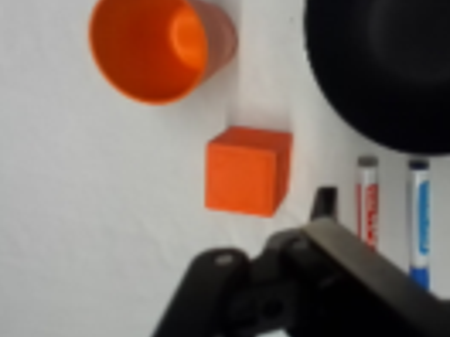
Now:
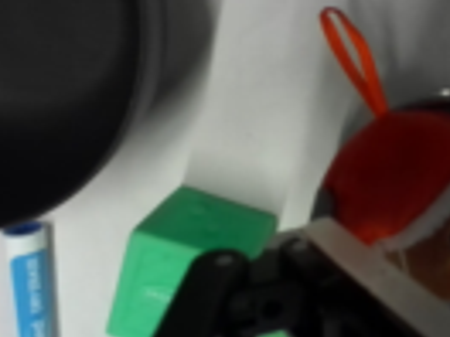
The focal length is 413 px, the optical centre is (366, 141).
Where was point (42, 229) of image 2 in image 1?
[428, 167]
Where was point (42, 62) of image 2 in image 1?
[433, 60]
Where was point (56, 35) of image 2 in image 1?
[443, 42]
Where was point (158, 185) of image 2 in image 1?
out of view
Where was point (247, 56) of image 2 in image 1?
out of view
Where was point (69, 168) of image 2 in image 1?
out of view
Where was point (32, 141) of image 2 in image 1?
[435, 108]
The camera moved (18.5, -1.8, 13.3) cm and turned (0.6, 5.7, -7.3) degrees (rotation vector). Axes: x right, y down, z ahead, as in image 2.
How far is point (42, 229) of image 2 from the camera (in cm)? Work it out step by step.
Same point in image 1: (428, 167)
Lens distortion: small
With the camera's turn undone = (428, 167) rotated by (-0.6, -5.7, 7.3) degrees = (383, 176)
Shift in x = 383 - 42 = 341 px
Pixels from centre = 383 - 366 = 17 px
Depth = (focal length * move right - pixels from centre * move ahead) / shift = (413 * 18.5 - 17 * 13.3) / 341 = (7640.5 - 226.1) / 341 = 7414.4 / 341 = 21.7 cm
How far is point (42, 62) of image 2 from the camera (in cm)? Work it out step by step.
Same point in image 1: (433, 60)
Lens distortion: small
With the camera's turn undone = (433, 60) rotated by (-0.6, -5.7, 7.3) degrees = (401, 72)
Shift in x = 401 - 42 = 359 px
Pixels from centre = 401 - 366 = 35 px
Depth = (focal length * move right - pixels from centre * move ahead) / shift = (413 * 18.5 - 35 * 13.3) / 359 = (7640.5 - 465.5) / 359 = 7175 / 359 = 20.0 cm
